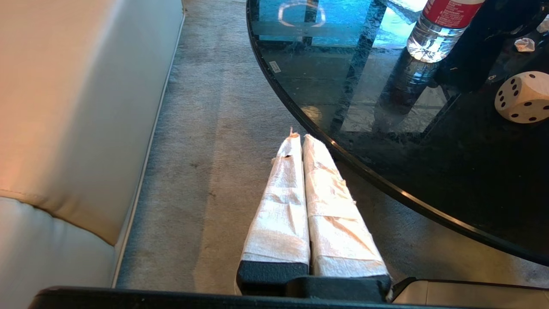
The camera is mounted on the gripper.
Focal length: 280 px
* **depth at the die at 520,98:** 13.4 inches
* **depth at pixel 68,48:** 16.7 inches
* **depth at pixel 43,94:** 15.0 inches
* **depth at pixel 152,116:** 25.6 inches
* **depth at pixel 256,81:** 39.0 inches
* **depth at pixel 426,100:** 15.2 inches
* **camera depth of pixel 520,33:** 16.7 inches
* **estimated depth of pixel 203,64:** 40.4 inches
